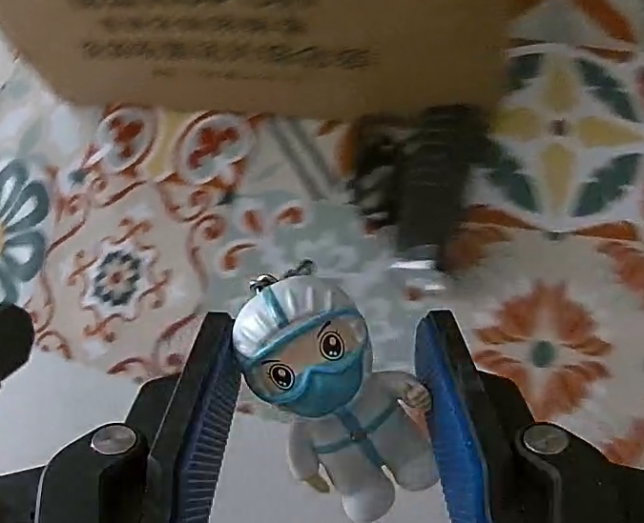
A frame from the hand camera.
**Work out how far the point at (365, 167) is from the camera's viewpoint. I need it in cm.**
Approximately 24.4 centimetres

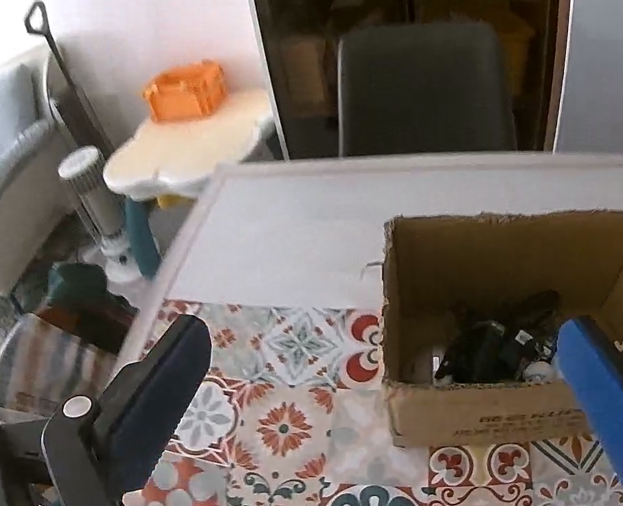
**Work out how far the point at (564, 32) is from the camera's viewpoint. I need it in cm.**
Approximately 80.8 centimetres

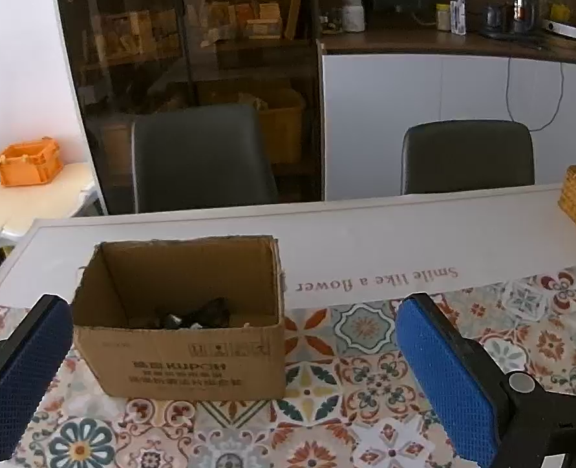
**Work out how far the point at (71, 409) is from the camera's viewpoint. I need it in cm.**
Approximately 43.7 centimetres

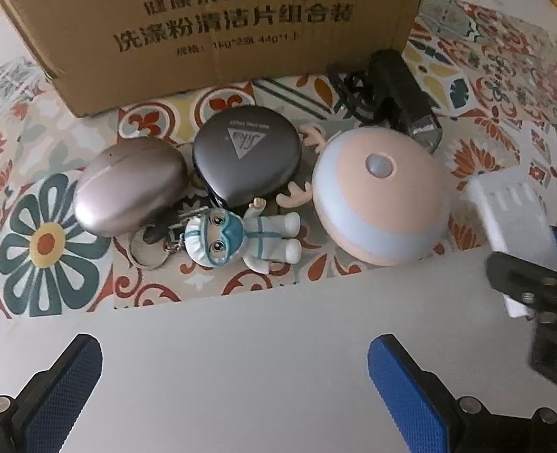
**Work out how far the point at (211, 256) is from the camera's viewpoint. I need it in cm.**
Approximately 13.4 centimetres

